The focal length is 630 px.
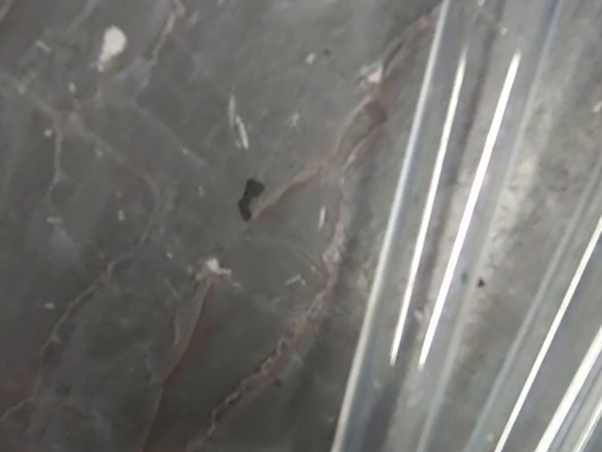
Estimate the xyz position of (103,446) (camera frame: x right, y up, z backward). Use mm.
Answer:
(-33, -34, -102)

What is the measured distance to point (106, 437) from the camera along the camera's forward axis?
0.332ft

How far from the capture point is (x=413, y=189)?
9.9cm

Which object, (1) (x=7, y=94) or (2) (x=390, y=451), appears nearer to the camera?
(1) (x=7, y=94)

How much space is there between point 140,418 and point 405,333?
4.6cm

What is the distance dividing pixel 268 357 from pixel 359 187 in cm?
3.0

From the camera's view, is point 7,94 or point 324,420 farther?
point 324,420

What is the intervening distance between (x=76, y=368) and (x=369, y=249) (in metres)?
0.050

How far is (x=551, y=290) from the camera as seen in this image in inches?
4.26

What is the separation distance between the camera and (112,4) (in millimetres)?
85

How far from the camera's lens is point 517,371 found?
0.365ft

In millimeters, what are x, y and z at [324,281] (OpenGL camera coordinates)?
(3, -8, -101)

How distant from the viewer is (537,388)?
0.113 metres

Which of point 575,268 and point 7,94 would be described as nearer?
point 7,94

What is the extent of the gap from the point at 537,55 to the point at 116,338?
0.250 feet

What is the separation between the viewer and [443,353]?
108 mm

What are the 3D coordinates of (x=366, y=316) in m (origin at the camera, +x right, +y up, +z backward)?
(0.010, -0.014, -0.104)

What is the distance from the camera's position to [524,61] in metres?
0.097

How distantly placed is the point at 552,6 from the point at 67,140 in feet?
0.242

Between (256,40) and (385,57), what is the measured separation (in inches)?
0.76

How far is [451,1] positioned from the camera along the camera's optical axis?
9.3 centimetres
